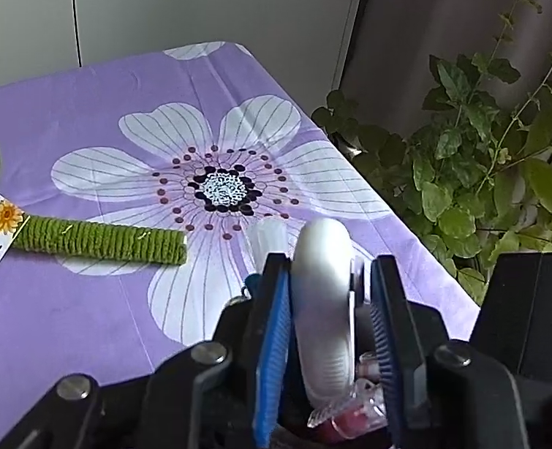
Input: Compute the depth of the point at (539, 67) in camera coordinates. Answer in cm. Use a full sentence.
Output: The camera is separated from the point at (539, 67) by 54 centimeters.
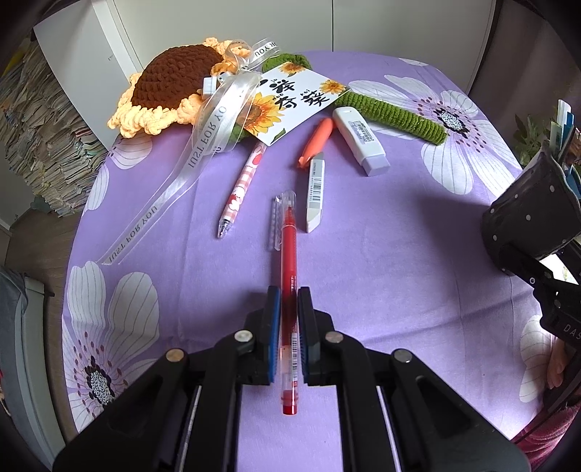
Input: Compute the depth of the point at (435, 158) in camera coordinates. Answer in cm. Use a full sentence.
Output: The camera is separated from the point at (435, 158) by 17 centimeters.
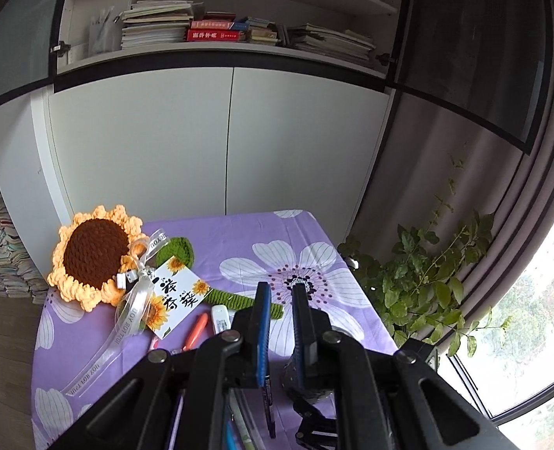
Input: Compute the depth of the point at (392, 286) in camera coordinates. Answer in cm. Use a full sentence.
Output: The camera is separated from the point at (392, 286) by 54 centimeters.
